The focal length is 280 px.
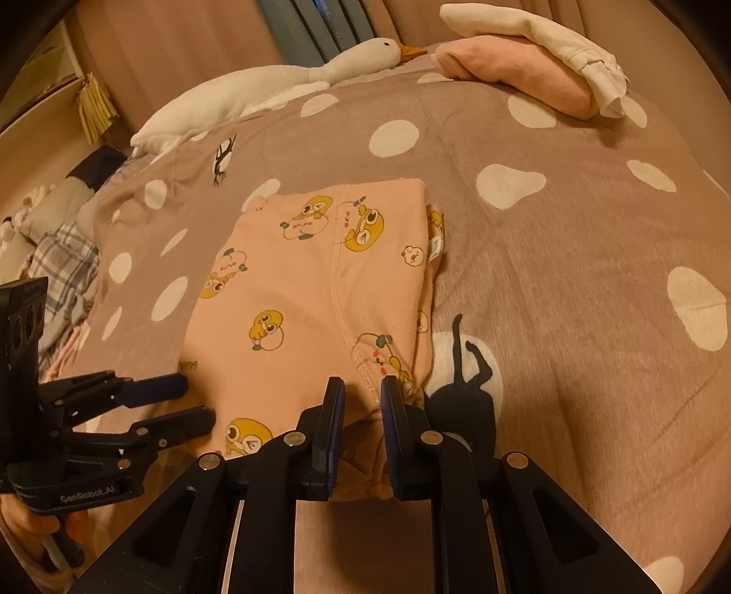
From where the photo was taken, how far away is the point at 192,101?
1.339ft

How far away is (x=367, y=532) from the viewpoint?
0.093 meters

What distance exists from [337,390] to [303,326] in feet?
0.175

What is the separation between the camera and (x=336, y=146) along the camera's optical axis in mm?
313

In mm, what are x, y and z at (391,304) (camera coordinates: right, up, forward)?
(13, 5, 135)

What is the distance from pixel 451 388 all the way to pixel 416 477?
2.22 inches

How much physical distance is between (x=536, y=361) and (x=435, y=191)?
16.0 centimetres

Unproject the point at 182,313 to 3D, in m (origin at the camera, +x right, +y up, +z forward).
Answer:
(-0.174, 0.000, 0.228)

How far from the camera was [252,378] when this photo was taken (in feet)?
0.455

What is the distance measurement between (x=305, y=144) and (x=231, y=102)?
1.049 ft

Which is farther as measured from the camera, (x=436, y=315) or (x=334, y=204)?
(x=334, y=204)

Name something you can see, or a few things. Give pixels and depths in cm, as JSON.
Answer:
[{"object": "white toy goose", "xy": [274, 87], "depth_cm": 45.6}]

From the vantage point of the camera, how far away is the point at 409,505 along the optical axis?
9.5 centimetres

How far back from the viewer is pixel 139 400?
0.453ft

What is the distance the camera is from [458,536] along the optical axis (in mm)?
43

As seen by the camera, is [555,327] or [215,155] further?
[215,155]

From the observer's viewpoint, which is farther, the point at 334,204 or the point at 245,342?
the point at 334,204

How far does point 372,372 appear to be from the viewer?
0.398 ft
